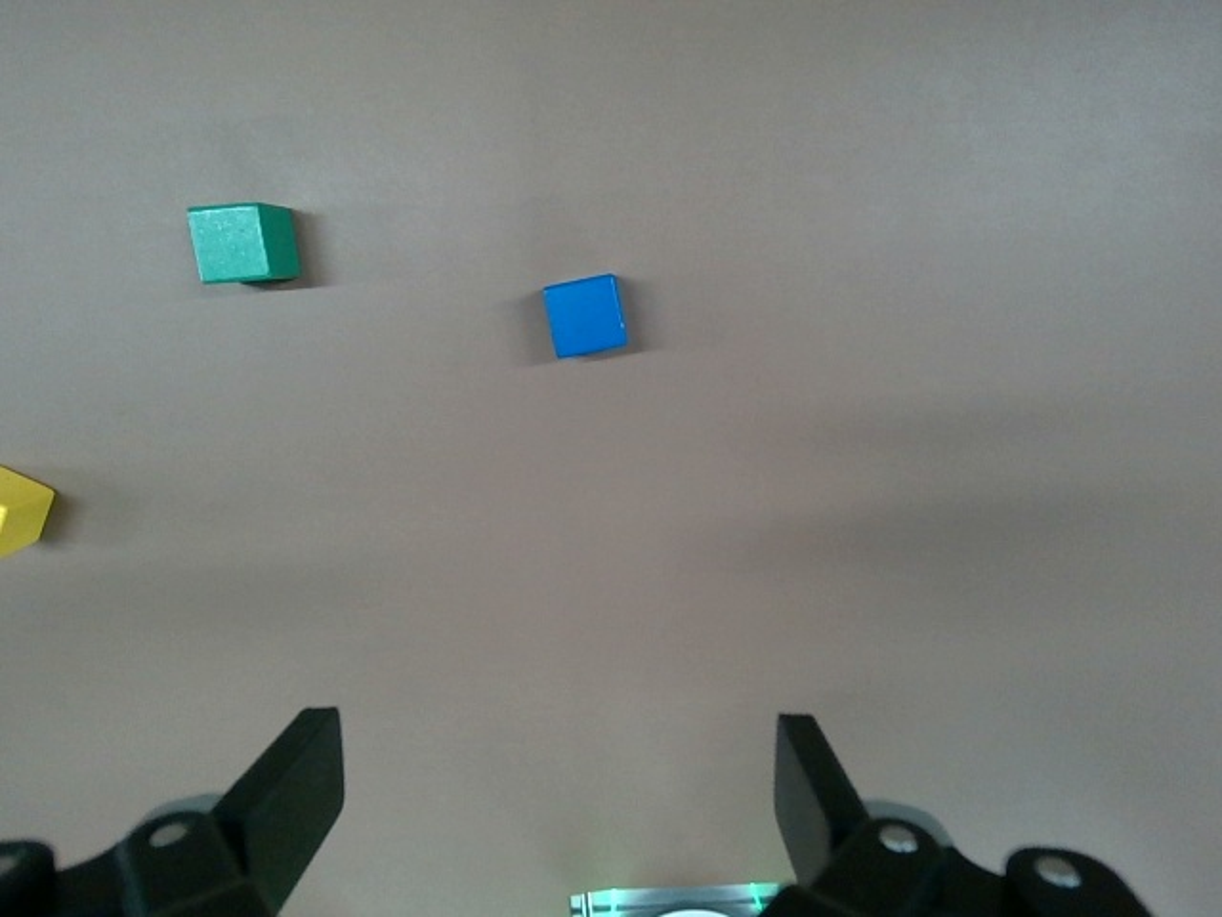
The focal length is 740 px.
If you stood facing the lens, would the blue block @ column 583, row 306 be on your right compared to the yellow cube @ column 27, row 497?
A: yes
B: no
Answer:
B
If the image were displayed upside down on a monitor, which of the yellow cube @ column 27, row 497 or the blue block @ column 583, row 306 would a viewer see further up the screen?
A: the blue block
B: the yellow cube
Answer:
B
From the camera's viewpoint, should the yellow cube @ column 27, row 497 be moved left or right to close the sideways gap to the blue block @ column 583, row 306?
A: left
B: right
Answer:
B
If a horizontal line sweeps down the photo from its top edge, which would it touch first, the yellow cube @ column 27, row 497 or the blue block @ column 583, row 306?
A: the blue block
B: the yellow cube
Answer:
A
